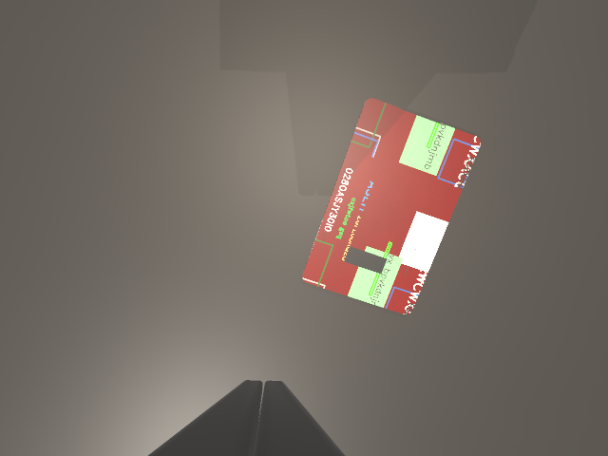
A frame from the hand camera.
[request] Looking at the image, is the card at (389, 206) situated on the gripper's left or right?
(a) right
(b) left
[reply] (a)
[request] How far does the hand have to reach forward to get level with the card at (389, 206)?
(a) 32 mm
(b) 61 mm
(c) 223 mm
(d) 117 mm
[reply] (b)
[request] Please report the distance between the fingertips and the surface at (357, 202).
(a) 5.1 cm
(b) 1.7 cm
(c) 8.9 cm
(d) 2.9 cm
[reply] (c)
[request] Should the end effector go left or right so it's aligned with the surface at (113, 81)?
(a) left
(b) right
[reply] (a)
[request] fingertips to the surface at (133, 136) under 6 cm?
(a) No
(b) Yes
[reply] (a)
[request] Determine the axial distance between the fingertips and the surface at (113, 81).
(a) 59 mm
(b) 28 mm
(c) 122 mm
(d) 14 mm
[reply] (a)
